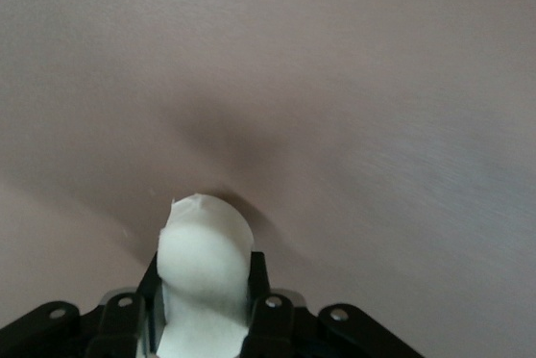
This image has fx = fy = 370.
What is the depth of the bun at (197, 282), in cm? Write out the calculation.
Real span ≈ 3.1 cm
Endpoints: (162, 280), (247, 285)
Span in the image = sqrt((247 - 162)^2 + (285 - 280)^2) = 85 px
Depth = focal length * real span / span in the image = 370 * 3.1 / 85 = 13.5 cm
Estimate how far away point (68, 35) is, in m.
0.159
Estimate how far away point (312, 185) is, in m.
0.166
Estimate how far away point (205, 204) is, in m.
0.150
